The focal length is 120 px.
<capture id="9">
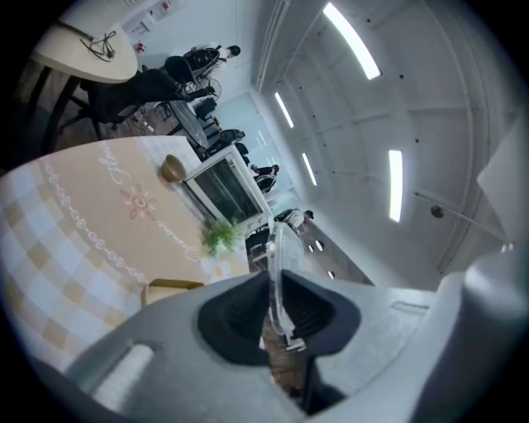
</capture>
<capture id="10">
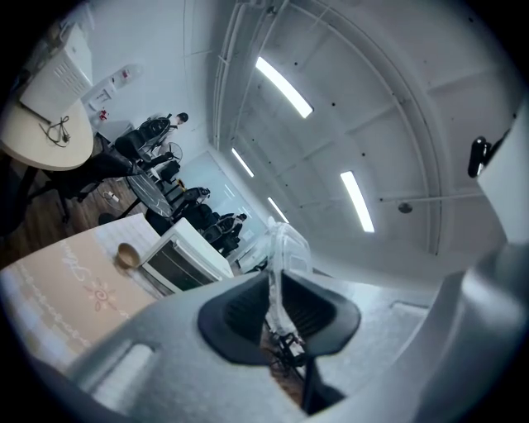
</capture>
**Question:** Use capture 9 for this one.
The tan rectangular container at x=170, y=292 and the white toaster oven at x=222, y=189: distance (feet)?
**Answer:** 1.4 feet.

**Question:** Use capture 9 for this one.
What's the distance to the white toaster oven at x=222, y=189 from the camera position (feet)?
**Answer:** 1.8 feet.

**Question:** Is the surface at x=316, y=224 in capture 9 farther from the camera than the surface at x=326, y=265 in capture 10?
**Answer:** Yes.

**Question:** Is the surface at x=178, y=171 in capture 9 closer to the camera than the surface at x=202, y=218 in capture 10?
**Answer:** Yes.

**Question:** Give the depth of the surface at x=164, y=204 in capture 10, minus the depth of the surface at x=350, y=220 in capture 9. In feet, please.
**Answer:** -8.7 feet.

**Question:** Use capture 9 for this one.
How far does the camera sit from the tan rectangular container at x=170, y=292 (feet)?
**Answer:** 0.6 feet.

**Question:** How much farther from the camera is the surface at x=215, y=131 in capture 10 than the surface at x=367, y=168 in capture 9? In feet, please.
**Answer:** 3.1 feet.

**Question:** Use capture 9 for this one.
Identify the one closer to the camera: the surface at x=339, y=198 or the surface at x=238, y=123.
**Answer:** The surface at x=238, y=123.

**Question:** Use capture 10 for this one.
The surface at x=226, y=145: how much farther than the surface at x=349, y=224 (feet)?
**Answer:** 4.7 feet.

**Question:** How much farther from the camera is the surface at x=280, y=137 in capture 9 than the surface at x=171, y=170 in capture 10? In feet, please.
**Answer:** 2.6 feet.

